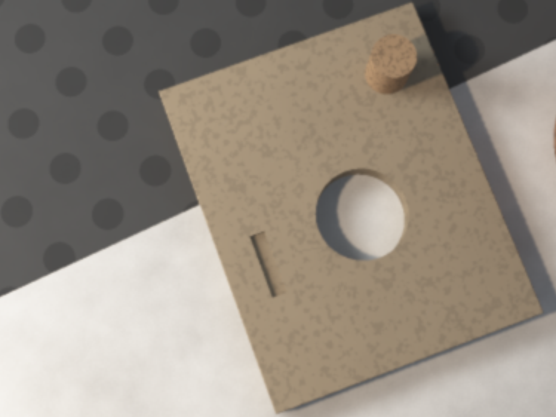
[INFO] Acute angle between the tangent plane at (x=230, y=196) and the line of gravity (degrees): 90°
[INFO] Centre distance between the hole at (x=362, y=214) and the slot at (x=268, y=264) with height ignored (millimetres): 61 millimetres
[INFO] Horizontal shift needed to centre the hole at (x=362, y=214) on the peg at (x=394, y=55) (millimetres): 85 millimetres
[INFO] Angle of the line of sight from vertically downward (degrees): 10°
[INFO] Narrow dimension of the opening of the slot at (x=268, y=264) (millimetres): 9 millimetres
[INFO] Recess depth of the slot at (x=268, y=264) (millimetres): 3 millimetres
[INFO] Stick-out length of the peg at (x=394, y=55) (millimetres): 30 millimetres
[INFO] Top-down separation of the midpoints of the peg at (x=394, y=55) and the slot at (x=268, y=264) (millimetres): 132 millimetres
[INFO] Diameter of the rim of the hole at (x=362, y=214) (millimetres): 53 millimetres
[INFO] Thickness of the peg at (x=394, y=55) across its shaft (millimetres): 25 millimetres
